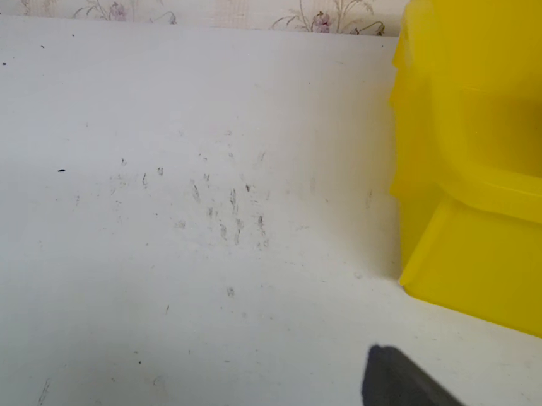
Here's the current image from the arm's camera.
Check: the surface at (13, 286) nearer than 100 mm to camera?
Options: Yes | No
No
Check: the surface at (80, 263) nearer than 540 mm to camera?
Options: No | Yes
Yes
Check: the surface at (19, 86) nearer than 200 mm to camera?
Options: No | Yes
No
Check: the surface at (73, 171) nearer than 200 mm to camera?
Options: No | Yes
No
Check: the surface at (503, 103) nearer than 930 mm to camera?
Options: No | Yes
Yes
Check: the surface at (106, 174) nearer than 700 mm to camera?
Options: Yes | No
Yes
